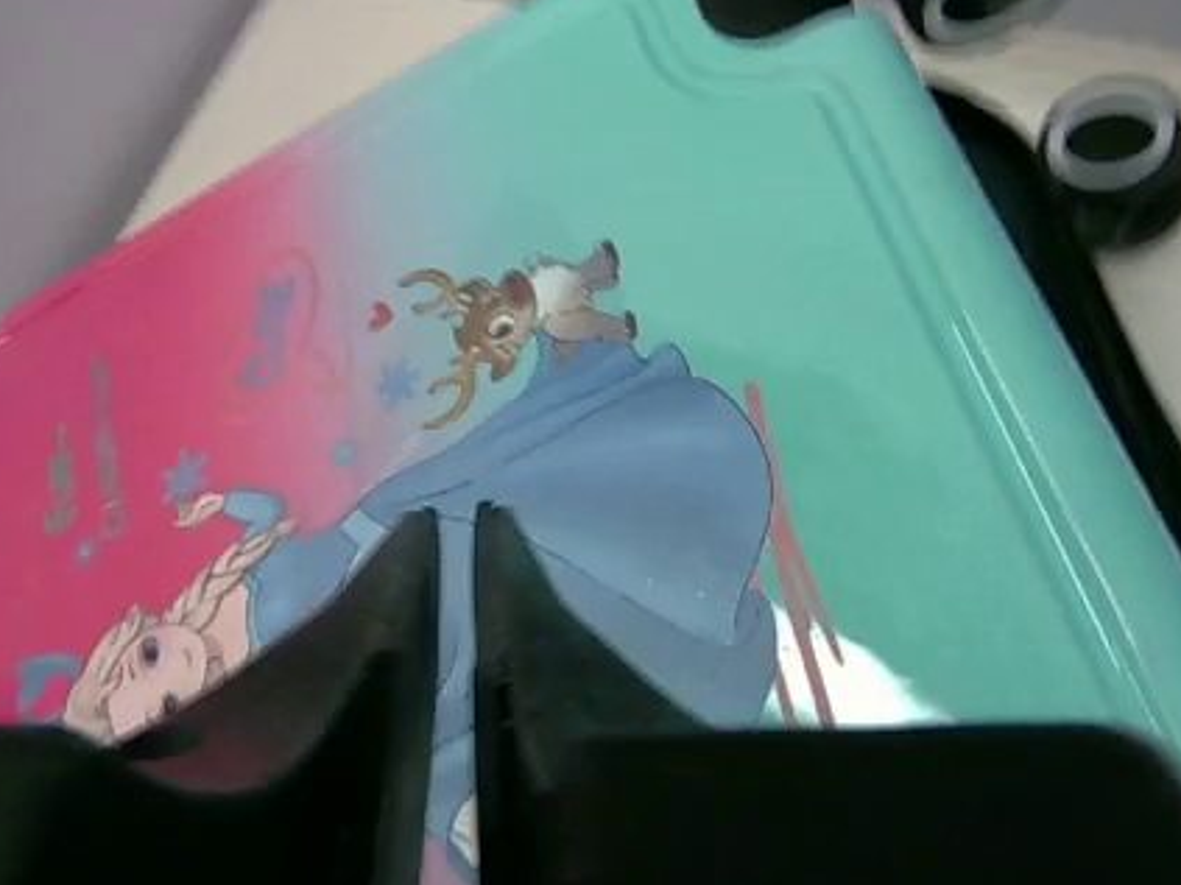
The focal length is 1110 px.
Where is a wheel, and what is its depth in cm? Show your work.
Pixel: (1115, 132)
Edge pixels: (1088, 84), (1162, 232)
Apparent size = sqrt((1162 - 1088)^2 + (232 - 84)^2) = 165 px
Real size: about 7.1 cm
Distance = focal length * real size / apparent size = 1110 * 7.1 / 165 = 47.8 cm
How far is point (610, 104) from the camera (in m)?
0.305
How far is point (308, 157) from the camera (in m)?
0.362
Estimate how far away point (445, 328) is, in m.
0.306
